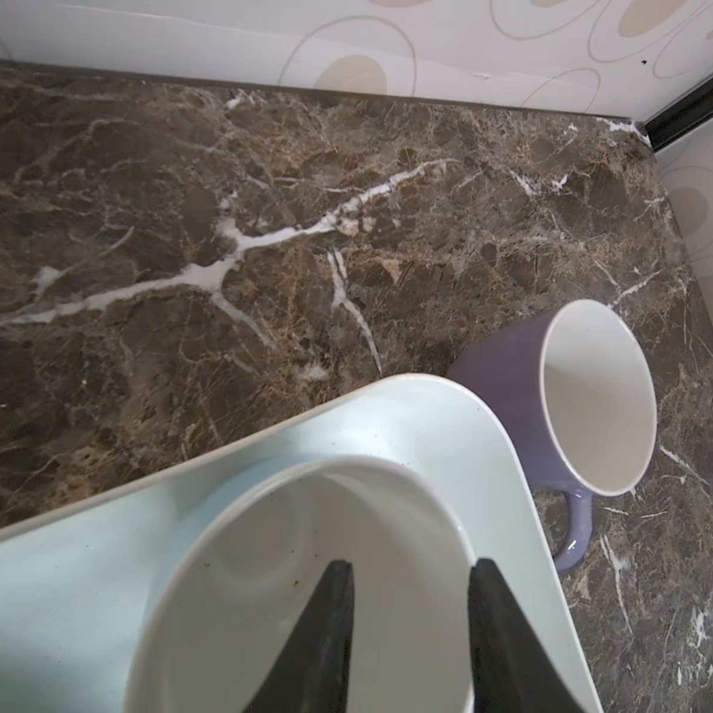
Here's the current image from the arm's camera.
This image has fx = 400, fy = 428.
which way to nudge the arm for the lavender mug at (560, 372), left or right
Right!
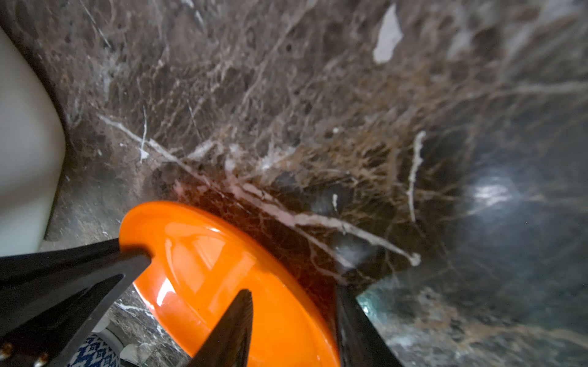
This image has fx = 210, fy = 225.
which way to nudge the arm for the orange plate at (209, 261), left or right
Left!
